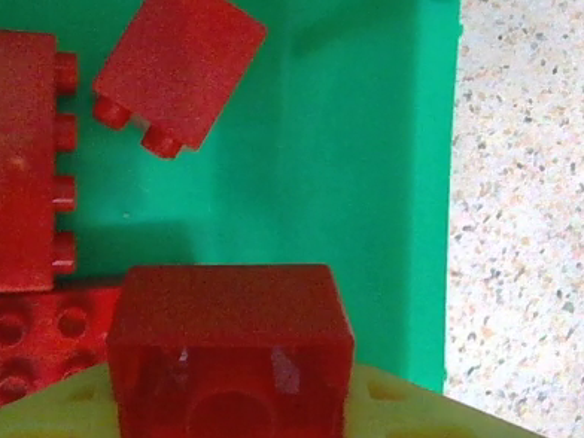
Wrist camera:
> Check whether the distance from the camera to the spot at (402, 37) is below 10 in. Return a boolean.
True
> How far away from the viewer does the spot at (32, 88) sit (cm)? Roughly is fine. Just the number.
13
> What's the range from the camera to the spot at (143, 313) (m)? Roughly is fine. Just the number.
0.08
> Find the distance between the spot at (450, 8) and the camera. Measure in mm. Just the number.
123
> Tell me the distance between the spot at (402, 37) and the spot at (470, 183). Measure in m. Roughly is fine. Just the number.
0.10
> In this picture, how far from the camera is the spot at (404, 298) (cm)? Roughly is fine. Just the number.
13
